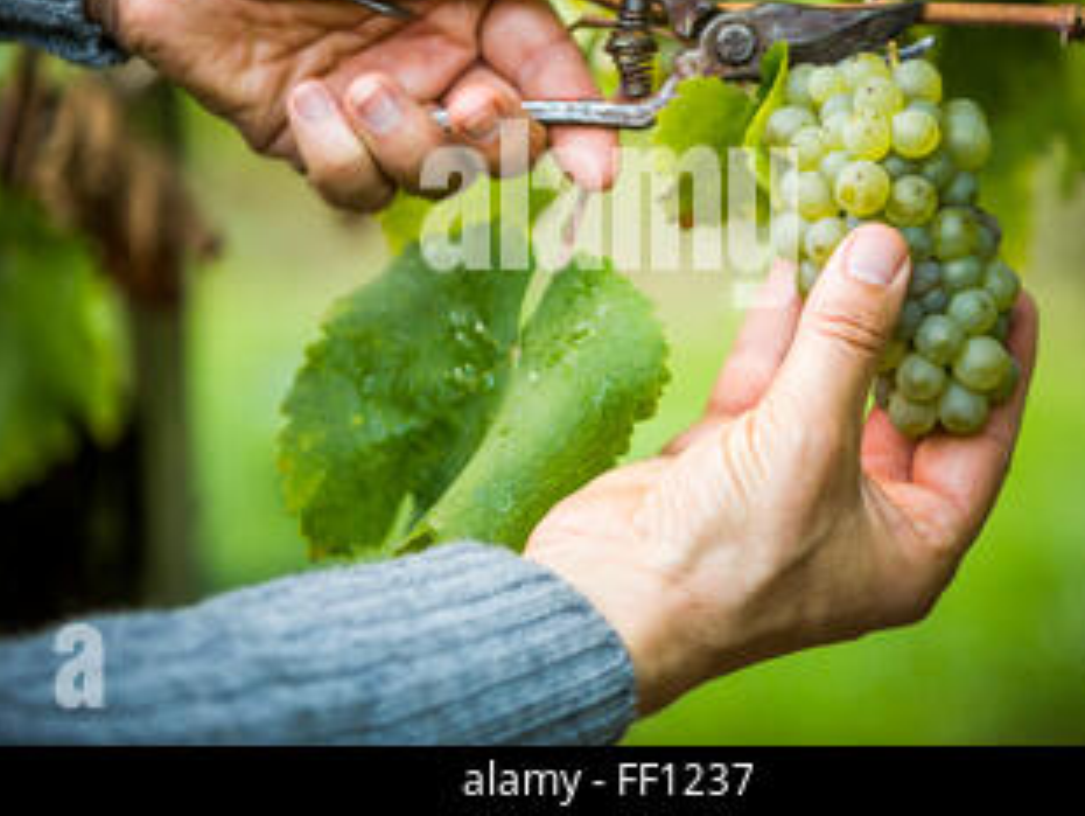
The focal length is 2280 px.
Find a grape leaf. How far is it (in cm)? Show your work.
Position in the image: (460, 404)
Edges: (285, 478), (656, 323)
Size in the image = sqrt((656 - 285)**2 + (478 - 323)**2) = 402 px
Actual size ~ 13.4 cm
Depth = focal length * actual size / size in the image = 2280 * 13.4 / 402 = 76.0 cm
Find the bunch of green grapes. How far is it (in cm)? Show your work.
Position in the image: (918, 194)
Edges: (838, 64), (978, 429)
Size in the image = sqrt((978 - 838)**2 + (429 - 64)**2) = 391 px
Actual size ~ 11.4 cm
Depth = focal length * actual size / size in the image = 2280 * 11.4 / 391 = 66.5 cm
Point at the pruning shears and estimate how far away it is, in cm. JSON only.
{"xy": [687, 26], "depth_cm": 72.0}
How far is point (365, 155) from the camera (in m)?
0.792
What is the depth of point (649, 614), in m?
0.668
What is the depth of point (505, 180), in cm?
79.3
